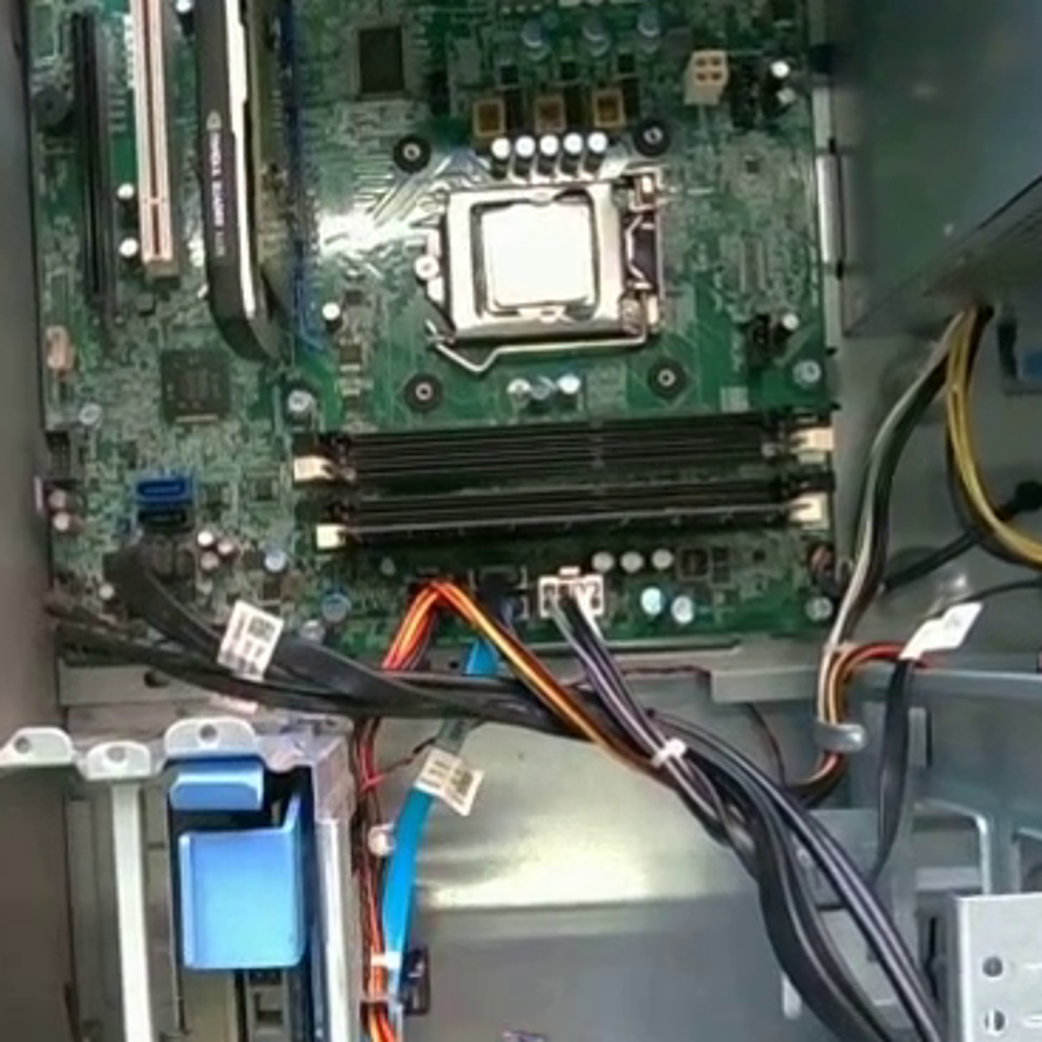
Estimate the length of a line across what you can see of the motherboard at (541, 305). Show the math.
True size ≈ 24.5 cm
Opposite edges: (40, 320), (818, 297)
Size in the image = √((818 - 40)² + (320 - 297)²) = 778 px
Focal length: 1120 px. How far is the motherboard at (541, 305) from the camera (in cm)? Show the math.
Distance from the camera = focal length · true size / size in the image = 1120 · 24.5 / 778 = 35.3 cm
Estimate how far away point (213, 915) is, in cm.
21.4
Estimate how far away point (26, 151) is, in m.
0.355
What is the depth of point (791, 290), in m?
0.346
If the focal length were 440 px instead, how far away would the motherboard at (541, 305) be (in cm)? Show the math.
Distance from the camera = focal length · true size / size in the image = 440 · 24.5 / 778 = 13.9 cm
